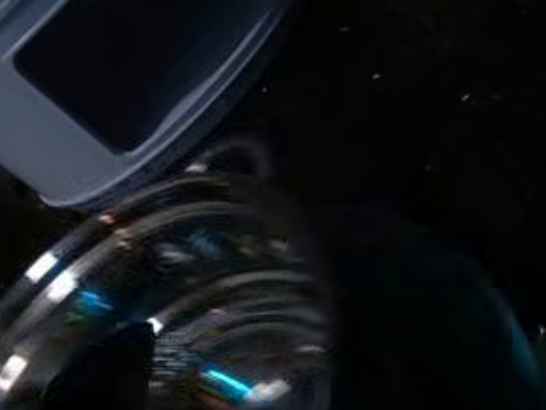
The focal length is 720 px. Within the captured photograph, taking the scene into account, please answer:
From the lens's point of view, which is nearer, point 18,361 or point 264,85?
point 18,361

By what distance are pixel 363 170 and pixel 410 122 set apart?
0.025m

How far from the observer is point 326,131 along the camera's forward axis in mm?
307

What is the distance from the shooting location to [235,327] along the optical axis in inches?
8.13

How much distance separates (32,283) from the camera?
23.5 centimetres

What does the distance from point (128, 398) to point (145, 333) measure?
16 millimetres

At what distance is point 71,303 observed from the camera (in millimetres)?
231

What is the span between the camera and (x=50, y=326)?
0.230 m

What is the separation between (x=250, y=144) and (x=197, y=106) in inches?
1.89

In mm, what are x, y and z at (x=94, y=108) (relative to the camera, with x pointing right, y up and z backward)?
(-93, 50, -379)

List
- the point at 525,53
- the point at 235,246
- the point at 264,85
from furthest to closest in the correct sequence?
1. the point at 264,85
2. the point at 525,53
3. the point at 235,246

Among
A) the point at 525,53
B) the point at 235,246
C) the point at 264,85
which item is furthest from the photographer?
the point at 264,85

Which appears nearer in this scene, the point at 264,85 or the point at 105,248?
the point at 105,248

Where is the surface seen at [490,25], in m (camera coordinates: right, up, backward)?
(0.083, 0.069, -0.277)

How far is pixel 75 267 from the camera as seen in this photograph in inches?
9.04

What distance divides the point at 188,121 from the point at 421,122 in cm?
15.0

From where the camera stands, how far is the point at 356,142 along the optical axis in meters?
0.287

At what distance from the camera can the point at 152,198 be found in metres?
0.215

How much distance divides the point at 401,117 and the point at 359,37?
0.258ft

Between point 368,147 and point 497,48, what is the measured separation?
5.9 cm

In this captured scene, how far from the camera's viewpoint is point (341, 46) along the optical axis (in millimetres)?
346

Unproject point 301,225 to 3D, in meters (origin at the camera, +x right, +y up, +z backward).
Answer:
(0.006, -0.004, -0.162)

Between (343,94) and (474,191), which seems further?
(343,94)
